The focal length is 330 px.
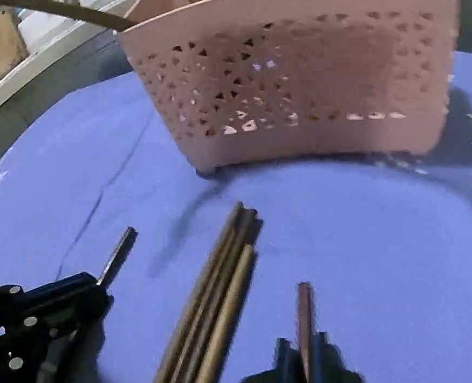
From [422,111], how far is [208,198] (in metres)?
0.128

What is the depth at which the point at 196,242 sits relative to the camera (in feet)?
0.576

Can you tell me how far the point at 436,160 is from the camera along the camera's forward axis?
0.530ft

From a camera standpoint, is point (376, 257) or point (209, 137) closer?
point (376, 257)

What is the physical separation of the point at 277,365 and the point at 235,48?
134 mm

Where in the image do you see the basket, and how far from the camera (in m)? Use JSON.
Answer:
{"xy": [298, 76], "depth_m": 0.152}

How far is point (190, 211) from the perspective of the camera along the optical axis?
0.637 ft

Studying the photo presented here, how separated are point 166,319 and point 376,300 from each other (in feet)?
0.322

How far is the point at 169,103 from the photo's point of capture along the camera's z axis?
177mm

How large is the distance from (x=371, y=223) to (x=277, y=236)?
0.148 ft

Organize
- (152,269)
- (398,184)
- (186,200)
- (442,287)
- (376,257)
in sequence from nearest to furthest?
(442,287) → (376,257) → (398,184) → (152,269) → (186,200)

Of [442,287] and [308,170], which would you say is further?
[308,170]

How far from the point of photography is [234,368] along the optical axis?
0.122m

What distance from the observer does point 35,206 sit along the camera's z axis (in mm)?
288

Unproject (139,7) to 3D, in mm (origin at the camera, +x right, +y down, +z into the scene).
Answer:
(-61, -110, 169)

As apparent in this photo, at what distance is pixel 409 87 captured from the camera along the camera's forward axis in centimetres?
14.1

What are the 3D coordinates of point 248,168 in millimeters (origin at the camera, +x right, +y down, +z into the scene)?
(7, -14, 199)

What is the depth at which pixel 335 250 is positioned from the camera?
14.3 centimetres
